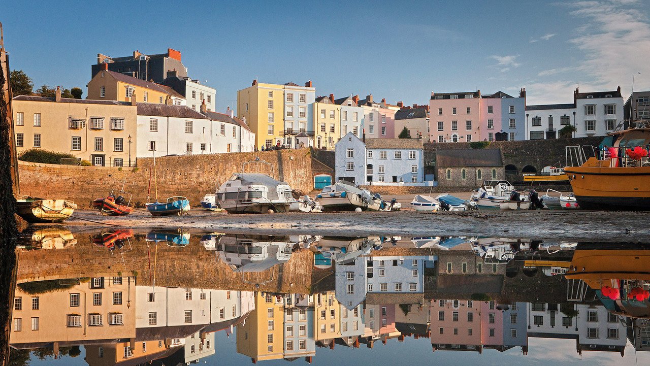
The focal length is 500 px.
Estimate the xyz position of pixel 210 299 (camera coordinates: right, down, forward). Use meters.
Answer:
(-1.64, 1.68, 7.18)

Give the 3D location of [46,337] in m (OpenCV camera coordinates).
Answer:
(-2.91, 1.62, 5.24)

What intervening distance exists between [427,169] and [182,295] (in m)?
58.6

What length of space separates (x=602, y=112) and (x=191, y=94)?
184ft

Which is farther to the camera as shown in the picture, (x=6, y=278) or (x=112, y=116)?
(x=112, y=116)

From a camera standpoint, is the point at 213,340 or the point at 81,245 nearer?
the point at 213,340

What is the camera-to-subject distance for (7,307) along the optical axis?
6.28m

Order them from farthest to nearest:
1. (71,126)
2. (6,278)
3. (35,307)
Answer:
1. (71,126)
2. (6,278)
3. (35,307)

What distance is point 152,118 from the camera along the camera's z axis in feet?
159

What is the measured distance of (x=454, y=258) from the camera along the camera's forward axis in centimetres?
1129

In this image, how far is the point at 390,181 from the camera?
61.7 metres

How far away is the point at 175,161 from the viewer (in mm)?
44438

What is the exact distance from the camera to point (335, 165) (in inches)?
2419

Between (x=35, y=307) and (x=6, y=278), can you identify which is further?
(x=6, y=278)

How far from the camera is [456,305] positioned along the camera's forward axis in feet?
21.9

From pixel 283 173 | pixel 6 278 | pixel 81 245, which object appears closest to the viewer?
pixel 6 278

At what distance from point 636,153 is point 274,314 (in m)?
20.9

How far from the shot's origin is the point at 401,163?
61812 millimetres

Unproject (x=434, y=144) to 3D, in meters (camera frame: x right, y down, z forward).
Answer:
(14.61, -5.06, 66.44)

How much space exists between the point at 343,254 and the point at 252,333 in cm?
715

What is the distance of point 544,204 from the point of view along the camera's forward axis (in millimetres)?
33062

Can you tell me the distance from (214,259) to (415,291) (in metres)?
5.40

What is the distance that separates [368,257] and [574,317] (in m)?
6.13
